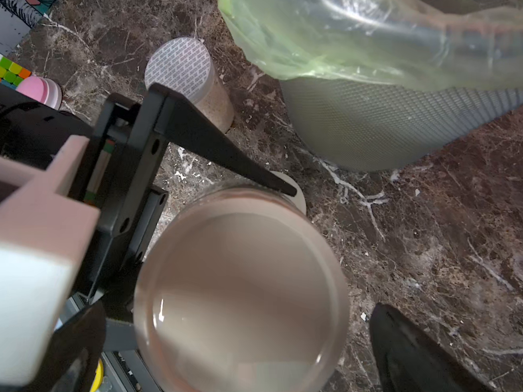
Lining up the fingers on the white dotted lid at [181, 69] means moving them 2.6 inches to the left and 1.6 inches up.
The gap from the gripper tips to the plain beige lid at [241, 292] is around 0.4 inches.
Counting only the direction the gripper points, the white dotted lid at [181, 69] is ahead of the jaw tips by 10.3 inches.
